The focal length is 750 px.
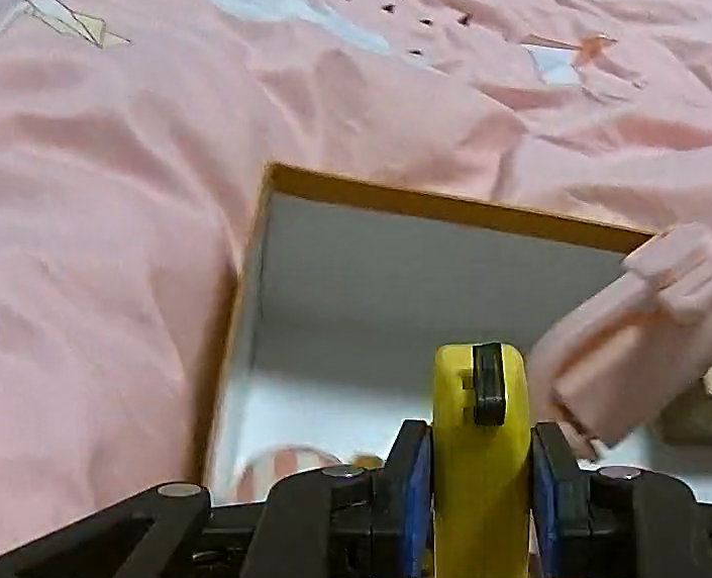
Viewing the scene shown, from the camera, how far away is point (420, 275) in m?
0.37

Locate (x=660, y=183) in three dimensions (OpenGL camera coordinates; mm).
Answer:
(202, 70, -470)

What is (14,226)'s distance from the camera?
0.953 ft

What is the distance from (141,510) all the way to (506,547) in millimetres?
70

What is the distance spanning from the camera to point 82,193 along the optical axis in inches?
12.48

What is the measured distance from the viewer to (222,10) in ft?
1.53

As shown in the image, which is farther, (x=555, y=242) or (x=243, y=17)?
(x=243, y=17)

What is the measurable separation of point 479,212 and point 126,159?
16.7cm

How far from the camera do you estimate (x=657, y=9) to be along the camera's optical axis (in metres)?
0.72

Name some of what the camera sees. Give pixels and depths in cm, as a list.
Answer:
- open box [280, 295]: 38.9 cm
- pink quilt [28, 213]: 29.8 cm
- pink case [664, 335]: 21.8 cm

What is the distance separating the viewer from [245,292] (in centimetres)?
30.7

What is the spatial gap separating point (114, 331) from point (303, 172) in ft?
0.34

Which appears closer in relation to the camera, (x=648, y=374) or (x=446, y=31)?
(x=648, y=374)

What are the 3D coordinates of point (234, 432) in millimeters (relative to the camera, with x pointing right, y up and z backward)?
(-55, -63, -327)

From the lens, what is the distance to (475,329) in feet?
1.32

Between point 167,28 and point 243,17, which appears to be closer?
point 167,28

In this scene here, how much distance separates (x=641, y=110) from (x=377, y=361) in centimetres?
30.0

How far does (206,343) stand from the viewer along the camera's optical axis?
1.013 feet
